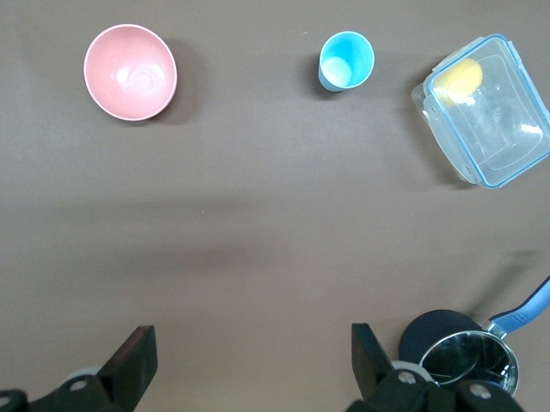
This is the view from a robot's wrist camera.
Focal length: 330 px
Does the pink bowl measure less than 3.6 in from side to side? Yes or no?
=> no
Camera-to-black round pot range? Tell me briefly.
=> I'd estimate 20.8 in.
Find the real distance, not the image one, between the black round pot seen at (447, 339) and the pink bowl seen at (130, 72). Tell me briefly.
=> I get 25.9 in.
